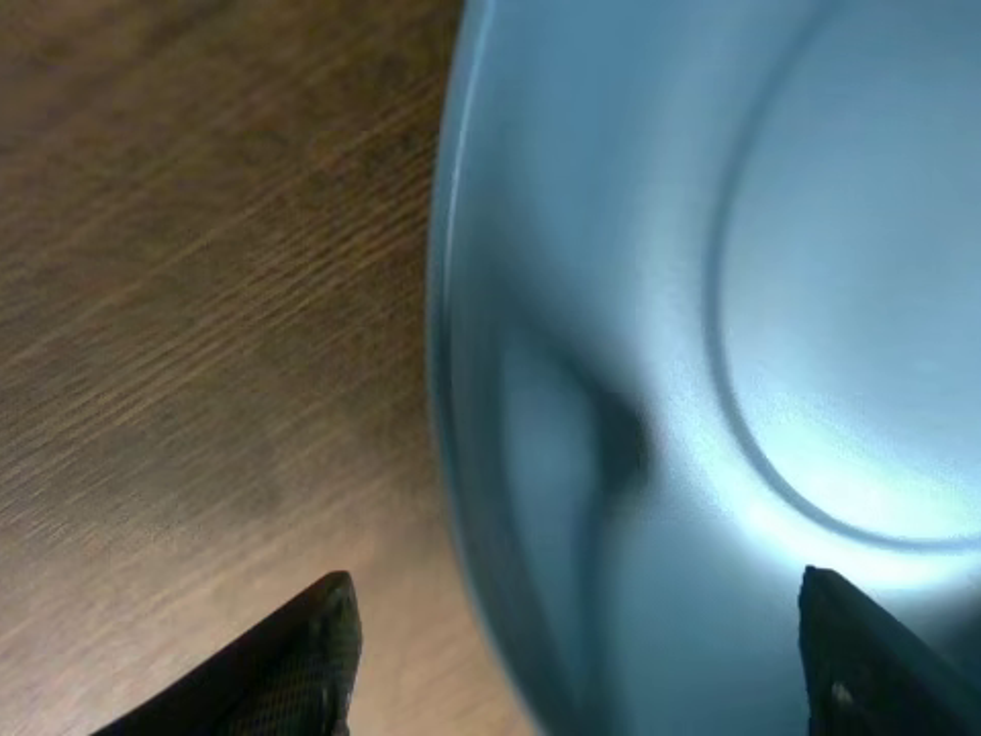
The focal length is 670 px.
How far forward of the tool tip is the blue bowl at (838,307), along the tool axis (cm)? 3.5cm
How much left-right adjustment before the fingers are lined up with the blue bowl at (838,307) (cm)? Right 4.7cm
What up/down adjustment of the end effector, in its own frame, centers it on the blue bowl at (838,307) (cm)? Up 3.3cm
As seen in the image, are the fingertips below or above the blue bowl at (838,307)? Below
